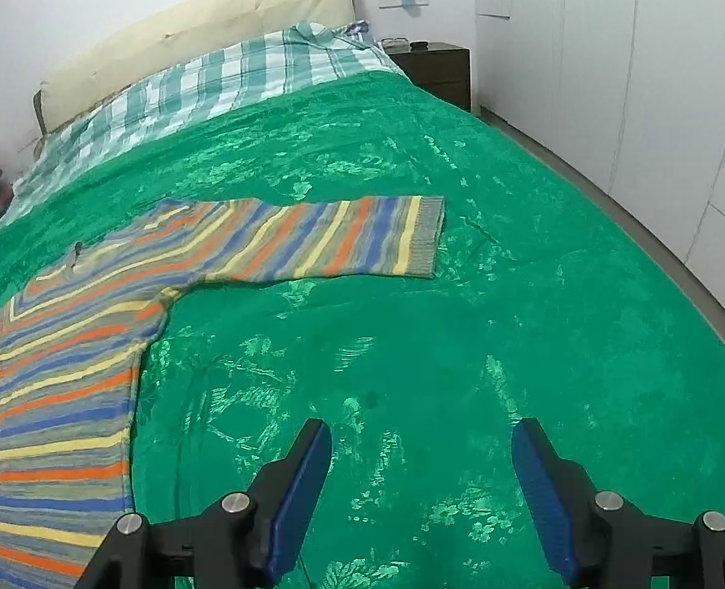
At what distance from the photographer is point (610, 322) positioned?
235 mm

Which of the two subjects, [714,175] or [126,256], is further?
[714,175]

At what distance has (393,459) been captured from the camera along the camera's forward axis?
0.202 metres

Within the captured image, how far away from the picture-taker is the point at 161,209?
49.2 cm

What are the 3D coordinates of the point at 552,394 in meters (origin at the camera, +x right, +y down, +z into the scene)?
(0.116, 0.061, 0.209)

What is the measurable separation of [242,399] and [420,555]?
6.11 inches

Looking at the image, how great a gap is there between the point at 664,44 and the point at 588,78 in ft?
1.272

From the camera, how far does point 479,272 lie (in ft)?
0.978

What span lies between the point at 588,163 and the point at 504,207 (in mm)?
1112

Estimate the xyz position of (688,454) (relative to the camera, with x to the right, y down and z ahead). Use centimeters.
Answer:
(19.5, 9.5, 15.3)

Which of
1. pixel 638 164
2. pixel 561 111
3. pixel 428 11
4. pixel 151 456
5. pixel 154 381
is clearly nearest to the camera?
pixel 151 456

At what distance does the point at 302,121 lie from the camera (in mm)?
696

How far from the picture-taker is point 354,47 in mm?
1367

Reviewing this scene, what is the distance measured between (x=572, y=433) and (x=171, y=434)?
265 mm

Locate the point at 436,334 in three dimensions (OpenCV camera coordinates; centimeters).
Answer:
(5.1, 2.7, 26.1)

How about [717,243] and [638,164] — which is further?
[638,164]

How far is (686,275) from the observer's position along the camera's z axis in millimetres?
794

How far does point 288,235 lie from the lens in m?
0.389

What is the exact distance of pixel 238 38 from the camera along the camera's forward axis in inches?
53.39

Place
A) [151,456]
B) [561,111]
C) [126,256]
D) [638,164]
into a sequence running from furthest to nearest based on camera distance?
[561,111]
[638,164]
[126,256]
[151,456]

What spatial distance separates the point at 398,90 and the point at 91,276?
2.314ft

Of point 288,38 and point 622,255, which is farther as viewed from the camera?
point 288,38

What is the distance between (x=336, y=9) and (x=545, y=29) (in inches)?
35.28
